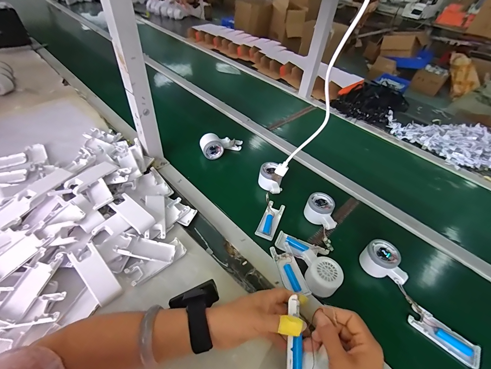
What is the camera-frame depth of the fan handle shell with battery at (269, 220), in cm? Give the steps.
Edge pixels: (282, 204), (267, 240)
Physical span across the view: about 8.7 cm
Span in pixels = sqrt((282 - 267)^2 + (240 - 204)^2) = 39 px
Focal length: about 240 px
Distance from the camera = focal length * physical span / span in pixels = 240 * 8.7 / 39 = 53.5 cm
